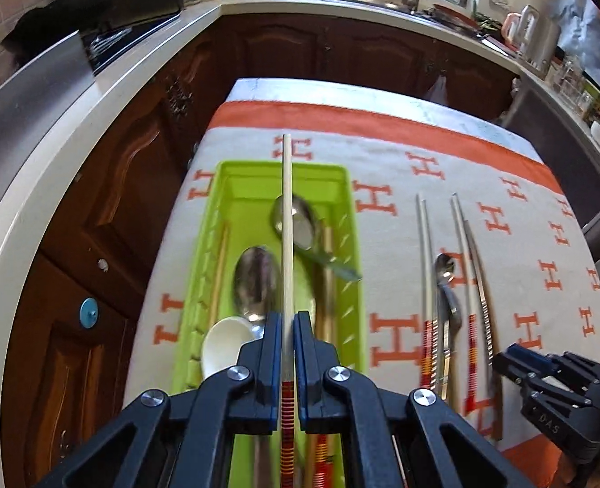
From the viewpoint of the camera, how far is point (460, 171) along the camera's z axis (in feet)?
1.094

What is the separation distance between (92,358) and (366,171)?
1.392 feet

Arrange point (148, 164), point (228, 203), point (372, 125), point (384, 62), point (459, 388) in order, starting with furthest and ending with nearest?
point (384, 62) → point (148, 164) → point (372, 125) → point (228, 203) → point (459, 388)

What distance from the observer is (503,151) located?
0.391 metres

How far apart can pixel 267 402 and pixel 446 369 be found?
193mm

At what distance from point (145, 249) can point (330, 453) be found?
16.51 inches

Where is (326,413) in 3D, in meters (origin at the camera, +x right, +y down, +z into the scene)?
(0.008, 0.048, 0.067)

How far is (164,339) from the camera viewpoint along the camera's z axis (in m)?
0.193

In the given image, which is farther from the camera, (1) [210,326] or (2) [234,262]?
(2) [234,262]

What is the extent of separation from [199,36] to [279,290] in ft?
2.223

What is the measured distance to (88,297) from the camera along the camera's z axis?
0.260 metres

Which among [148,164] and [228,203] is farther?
[148,164]

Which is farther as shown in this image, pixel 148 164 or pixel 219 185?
pixel 148 164

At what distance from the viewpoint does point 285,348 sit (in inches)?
4.33

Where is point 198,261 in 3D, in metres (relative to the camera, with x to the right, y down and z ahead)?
(-0.072, 0.012, 0.185)

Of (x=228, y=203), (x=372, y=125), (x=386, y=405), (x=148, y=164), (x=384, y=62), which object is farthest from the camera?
(x=384, y=62)

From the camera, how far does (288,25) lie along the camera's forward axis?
0.647 m

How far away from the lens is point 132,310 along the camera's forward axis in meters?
0.372

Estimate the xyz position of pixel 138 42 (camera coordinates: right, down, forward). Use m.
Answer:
(-0.295, -0.387, 0.346)

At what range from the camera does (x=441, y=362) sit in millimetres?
198

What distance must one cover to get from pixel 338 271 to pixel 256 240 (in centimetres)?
9.0

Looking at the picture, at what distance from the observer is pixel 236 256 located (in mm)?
237

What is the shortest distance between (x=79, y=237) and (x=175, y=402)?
0.286 m
